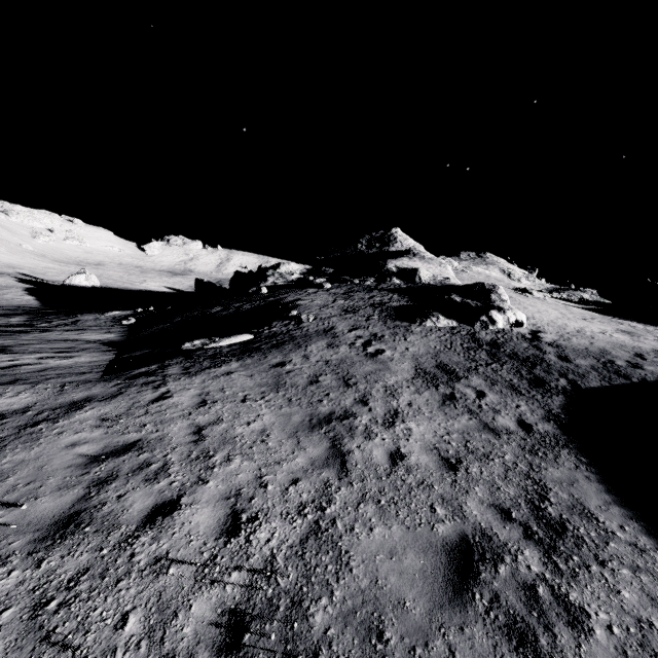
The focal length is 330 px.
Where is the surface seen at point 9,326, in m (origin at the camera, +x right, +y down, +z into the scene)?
(-18.45, -0.15, 19.02)

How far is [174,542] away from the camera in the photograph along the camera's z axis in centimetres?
421

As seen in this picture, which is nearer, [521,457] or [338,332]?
[521,457]

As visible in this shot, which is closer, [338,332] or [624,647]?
[624,647]

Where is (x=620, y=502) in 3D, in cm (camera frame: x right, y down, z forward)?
(502, 298, 567)

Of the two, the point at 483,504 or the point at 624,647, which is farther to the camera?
the point at 483,504

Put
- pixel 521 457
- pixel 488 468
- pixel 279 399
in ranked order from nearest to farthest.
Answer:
pixel 488 468 → pixel 521 457 → pixel 279 399

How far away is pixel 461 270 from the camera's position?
45.4m

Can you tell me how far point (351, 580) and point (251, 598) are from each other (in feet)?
3.78

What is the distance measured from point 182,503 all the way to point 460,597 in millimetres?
3854

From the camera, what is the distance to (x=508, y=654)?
10.5 feet

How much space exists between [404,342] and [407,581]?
1174 cm

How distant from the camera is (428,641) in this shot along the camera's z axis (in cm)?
328

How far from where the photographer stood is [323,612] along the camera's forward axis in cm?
354

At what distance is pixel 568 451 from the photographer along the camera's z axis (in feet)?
23.9

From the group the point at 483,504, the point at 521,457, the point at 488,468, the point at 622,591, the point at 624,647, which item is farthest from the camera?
the point at 521,457

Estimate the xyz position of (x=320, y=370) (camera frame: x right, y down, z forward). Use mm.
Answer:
(-298, 1418, 11203)

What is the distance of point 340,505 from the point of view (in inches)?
201

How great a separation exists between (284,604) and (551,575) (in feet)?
10.9

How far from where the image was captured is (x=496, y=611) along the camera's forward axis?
143 inches

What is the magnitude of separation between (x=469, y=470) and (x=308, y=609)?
3.99 meters

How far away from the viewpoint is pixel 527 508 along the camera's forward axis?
534cm

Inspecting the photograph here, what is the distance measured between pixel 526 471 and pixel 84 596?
7068 millimetres
